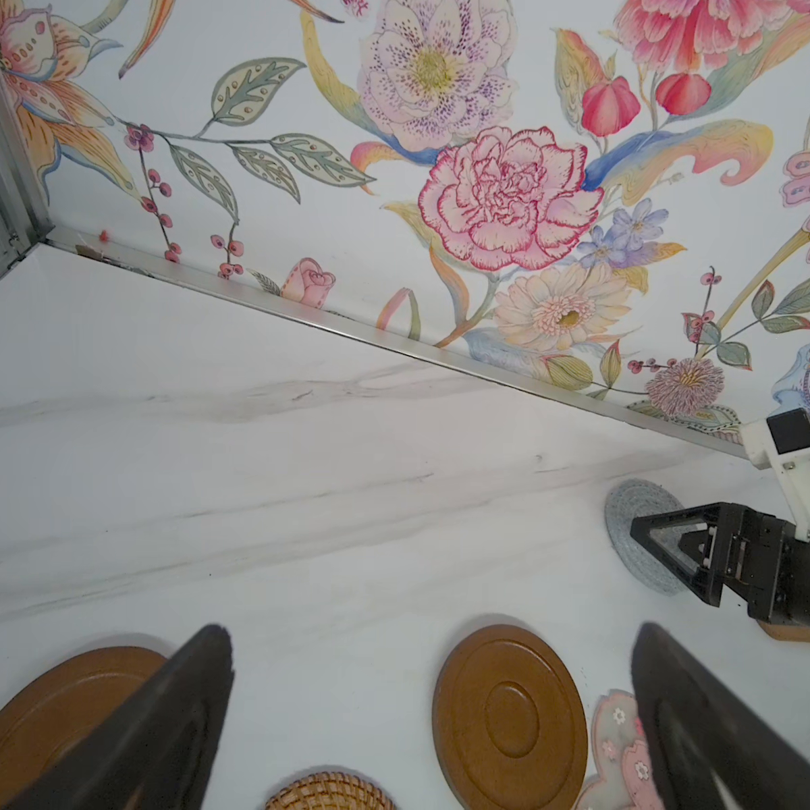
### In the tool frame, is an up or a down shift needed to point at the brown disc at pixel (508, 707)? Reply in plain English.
In the gripper's frame, pointing straight at the brown disc at pixel (508, 707) requires the gripper to move down.

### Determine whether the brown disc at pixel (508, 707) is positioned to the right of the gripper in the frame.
Yes.

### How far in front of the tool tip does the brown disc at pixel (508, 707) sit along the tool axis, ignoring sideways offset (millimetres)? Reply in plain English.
The approach-axis offset between the TCP and the brown disc at pixel (508, 707) is 127 mm.

